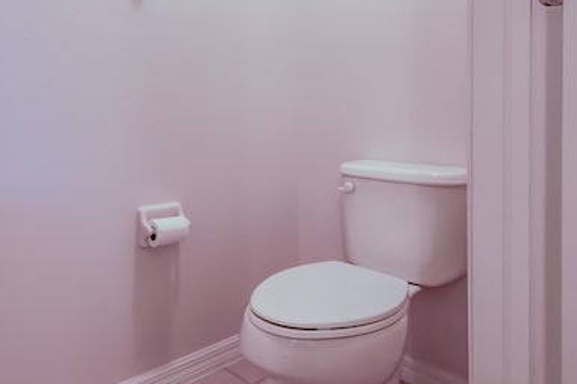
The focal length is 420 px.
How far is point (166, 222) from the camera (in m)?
1.31
